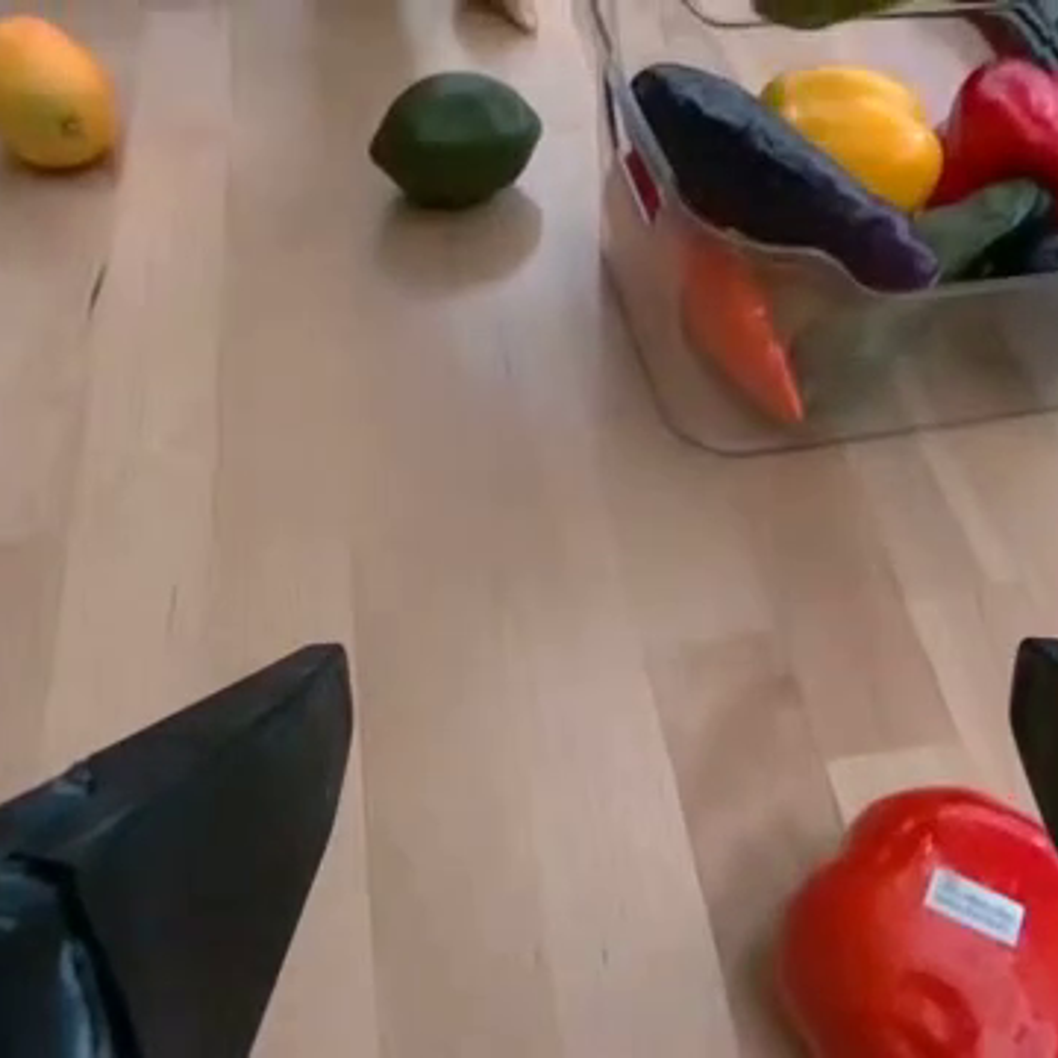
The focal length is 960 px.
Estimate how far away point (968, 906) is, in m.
0.214
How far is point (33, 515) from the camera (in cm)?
33.1
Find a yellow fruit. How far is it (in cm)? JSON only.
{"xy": [39, 89], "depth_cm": 40.7}
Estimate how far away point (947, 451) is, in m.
0.374
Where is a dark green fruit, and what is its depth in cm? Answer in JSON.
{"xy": [456, 133], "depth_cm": 40.5}
